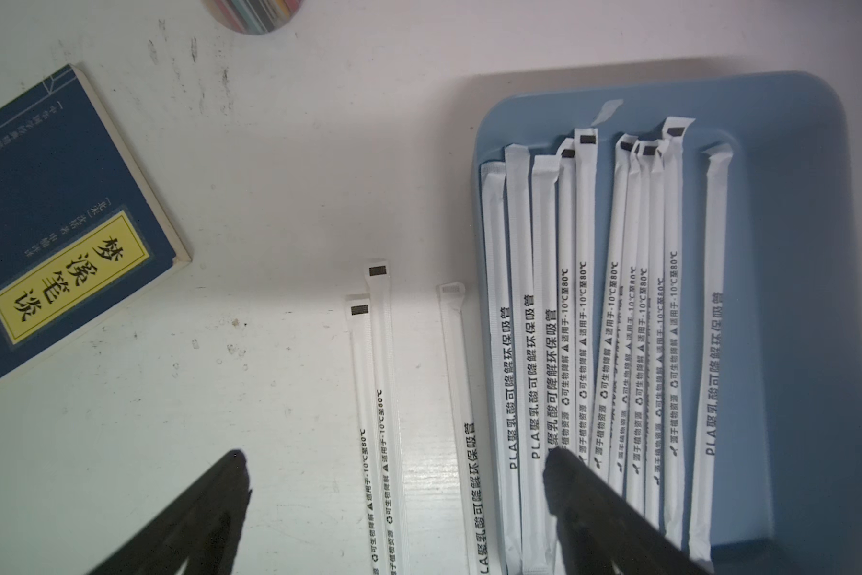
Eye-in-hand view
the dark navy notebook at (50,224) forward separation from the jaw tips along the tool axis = 0.12 m
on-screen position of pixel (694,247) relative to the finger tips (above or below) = above
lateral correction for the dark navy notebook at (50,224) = left
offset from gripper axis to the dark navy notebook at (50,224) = 0.21 m to the left / 0.03 m up
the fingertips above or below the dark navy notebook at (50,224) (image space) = below
